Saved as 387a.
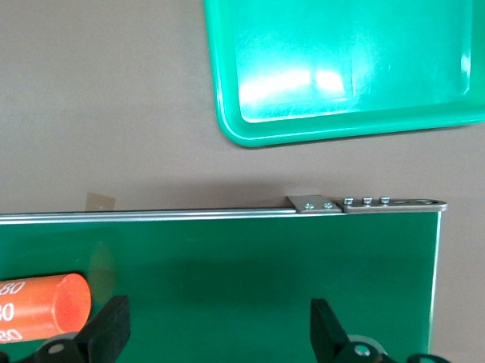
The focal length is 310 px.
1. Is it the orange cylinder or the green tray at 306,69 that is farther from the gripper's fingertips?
green tray
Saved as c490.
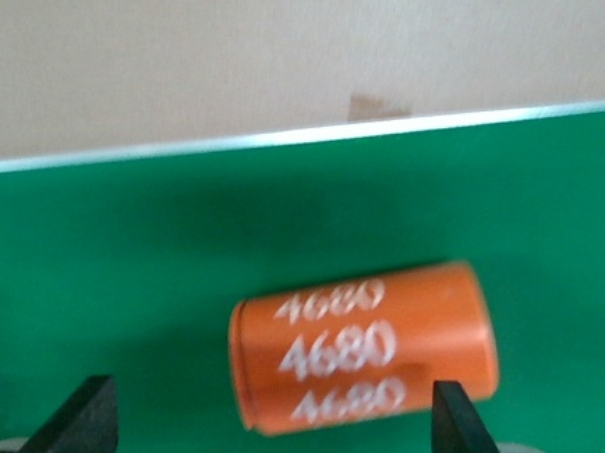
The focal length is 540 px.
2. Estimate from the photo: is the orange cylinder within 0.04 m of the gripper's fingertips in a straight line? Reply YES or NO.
YES.
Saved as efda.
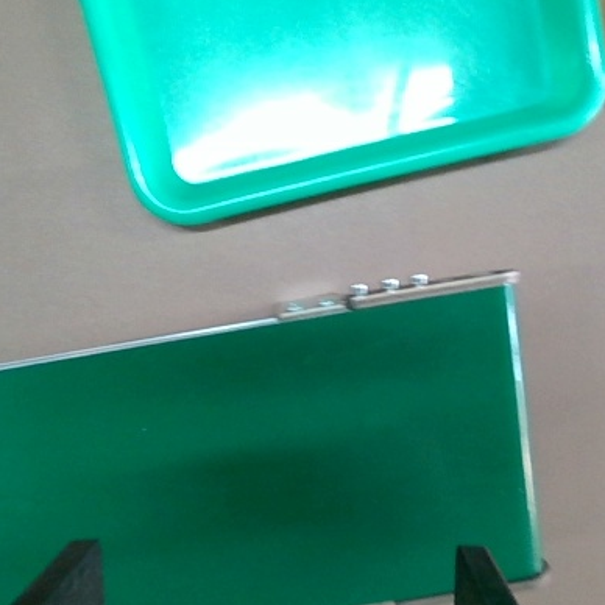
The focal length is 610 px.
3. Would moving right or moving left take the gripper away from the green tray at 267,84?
right
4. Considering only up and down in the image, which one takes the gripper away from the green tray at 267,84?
down
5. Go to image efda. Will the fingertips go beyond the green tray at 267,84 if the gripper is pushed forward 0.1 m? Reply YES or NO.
NO.
